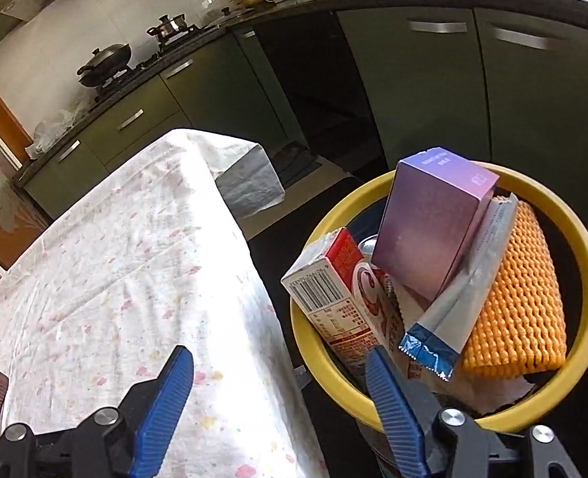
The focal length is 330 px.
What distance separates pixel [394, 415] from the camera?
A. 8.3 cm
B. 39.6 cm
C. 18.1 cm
A
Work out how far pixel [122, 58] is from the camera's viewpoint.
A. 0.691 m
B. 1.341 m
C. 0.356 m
B
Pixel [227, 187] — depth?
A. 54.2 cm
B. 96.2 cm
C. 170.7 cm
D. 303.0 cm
A
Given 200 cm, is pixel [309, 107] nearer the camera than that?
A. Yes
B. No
A
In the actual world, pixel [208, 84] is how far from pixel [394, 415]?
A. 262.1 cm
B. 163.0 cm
B
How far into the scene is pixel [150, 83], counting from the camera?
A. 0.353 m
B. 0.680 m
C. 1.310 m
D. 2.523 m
C
